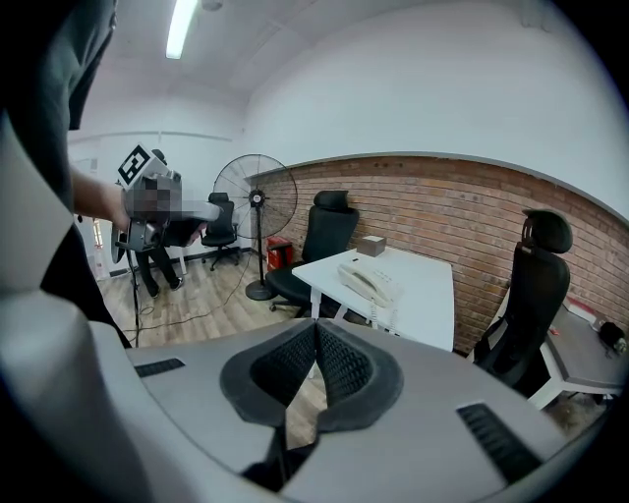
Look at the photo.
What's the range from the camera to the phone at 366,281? 0.46 m
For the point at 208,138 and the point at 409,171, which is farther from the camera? the point at 208,138
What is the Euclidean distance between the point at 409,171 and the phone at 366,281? 0.94 m
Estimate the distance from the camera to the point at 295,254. 1.92 m
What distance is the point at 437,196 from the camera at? 0.80 m
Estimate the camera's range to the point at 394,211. 1.03 m
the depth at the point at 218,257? 2.18 m
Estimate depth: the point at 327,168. 1.37 m
